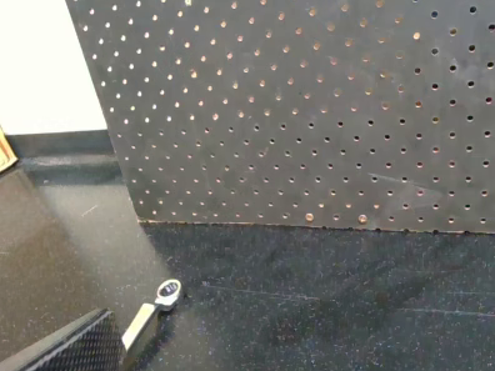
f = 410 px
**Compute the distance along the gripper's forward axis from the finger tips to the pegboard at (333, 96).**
26.5 cm

